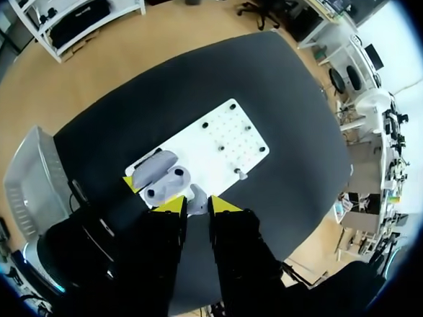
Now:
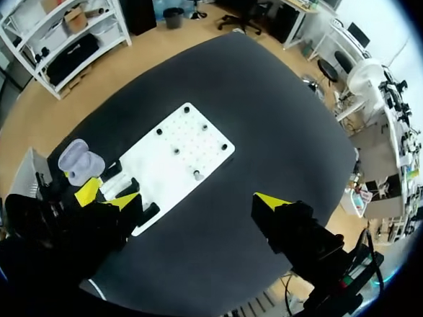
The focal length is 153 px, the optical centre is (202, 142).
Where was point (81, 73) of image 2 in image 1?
[87, 36]
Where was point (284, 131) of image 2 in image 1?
[305, 141]
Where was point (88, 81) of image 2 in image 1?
[94, 45]
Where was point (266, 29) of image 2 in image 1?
[285, 25]
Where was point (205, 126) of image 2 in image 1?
[249, 127]
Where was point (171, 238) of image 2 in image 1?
[205, 229]
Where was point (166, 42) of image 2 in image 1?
[184, 17]
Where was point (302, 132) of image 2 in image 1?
[317, 144]
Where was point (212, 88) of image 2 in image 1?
[254, 88]
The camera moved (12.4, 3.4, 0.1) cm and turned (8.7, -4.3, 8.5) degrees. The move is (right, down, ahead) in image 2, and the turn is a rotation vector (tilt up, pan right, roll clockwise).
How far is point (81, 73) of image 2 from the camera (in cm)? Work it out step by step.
Same point in image 1: (87, 36)
Lens distortion: too large to triangulate
Depth ≈ 128.5 cm
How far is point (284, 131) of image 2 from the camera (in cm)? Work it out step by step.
Same point in image 1: (305, 141)
Lens distortion: too large to triangulate
Depth ≈ 35.3 cm
